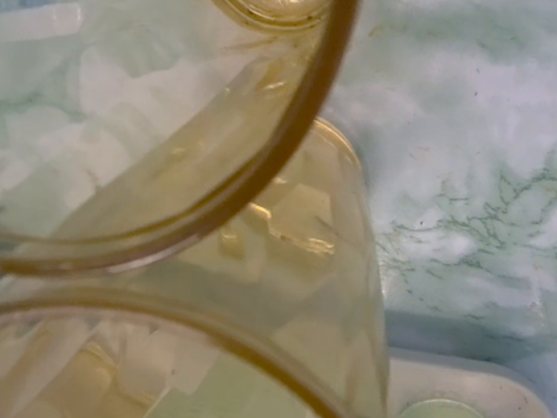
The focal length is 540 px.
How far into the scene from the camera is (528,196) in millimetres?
195

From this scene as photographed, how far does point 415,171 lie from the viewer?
20.2 cm

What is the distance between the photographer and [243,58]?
0.200 meters

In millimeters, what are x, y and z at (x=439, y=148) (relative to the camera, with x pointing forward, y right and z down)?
(196, 62, -22)

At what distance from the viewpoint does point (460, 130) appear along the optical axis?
19.2 cm

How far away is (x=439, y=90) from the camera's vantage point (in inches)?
7.40

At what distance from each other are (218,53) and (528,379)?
17.8cm

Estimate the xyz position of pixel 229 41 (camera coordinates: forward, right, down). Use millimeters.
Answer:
(199, -16, -58)

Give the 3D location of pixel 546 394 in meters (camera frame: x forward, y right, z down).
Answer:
(0.225, 0.116, 0.074)

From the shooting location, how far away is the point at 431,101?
0.190 meters

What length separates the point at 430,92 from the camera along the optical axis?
189mm

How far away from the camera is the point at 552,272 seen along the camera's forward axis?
0.669 feet

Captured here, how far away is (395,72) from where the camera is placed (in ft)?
0.622
